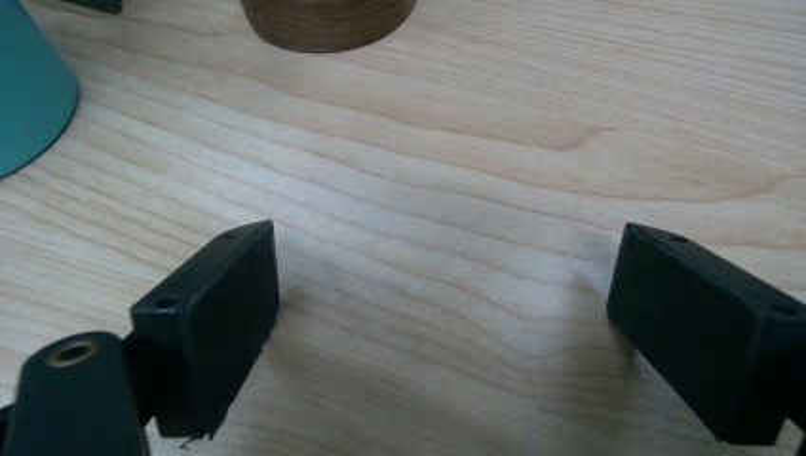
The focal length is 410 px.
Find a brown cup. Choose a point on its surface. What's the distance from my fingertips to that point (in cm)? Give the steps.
Where the fingertips would meet: at (434, 259), depth ≈ 11.2 cm
Brown cup: at (308, 25), depth ≈ 13.2 cm
Ahead = object depth − fingertip depth = 13.2 − 11.2 = 2.0 cm
Right of the fingertips ≈ -3.9 cm
Down from the fingertips ≈ -7.4 cm
Distance = √(ahead² + right² + down²) = √(2.0² + (-3.9)² + (-7.4)²) = 8.6 cm
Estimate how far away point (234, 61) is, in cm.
14.1
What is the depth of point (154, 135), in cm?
12.6
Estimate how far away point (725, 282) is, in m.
0.063
